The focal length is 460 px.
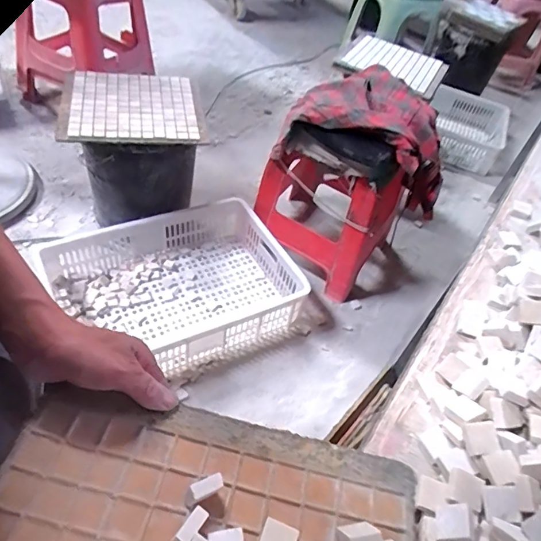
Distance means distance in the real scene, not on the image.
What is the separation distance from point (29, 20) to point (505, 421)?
2.055 m

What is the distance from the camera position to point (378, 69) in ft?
4.439

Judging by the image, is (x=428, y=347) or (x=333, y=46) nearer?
(x=428, y=347)

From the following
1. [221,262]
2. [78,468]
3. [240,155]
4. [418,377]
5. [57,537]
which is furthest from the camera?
[240,155]

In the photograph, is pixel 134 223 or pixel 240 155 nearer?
pixel 134 223

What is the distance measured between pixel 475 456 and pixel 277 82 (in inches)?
87.32

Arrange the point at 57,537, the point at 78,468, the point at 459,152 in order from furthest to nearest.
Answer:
the point at 459,152 → the point at 78,468 → the point at 57,537

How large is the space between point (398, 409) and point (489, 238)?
32.5 centimetres

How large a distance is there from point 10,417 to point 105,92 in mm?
1079

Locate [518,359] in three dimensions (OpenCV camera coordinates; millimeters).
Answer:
(241, 86, 448)

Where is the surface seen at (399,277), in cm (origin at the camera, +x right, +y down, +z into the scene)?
(41.4, 2.1, 148.3)

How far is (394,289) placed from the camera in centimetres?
143.0

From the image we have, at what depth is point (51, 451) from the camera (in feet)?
1.182

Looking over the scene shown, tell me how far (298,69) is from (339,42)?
369mm

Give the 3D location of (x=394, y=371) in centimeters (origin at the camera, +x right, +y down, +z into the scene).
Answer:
(23.8, 19.4, 88.8)

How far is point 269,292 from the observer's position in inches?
52.09

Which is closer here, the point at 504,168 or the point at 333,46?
the point at 504,168

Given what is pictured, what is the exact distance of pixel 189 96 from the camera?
1298mm

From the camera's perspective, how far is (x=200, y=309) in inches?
49.29

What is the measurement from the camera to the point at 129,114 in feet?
3.926

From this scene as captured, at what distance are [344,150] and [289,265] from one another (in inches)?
13.23

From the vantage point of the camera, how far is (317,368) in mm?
1224

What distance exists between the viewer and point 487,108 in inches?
98.51
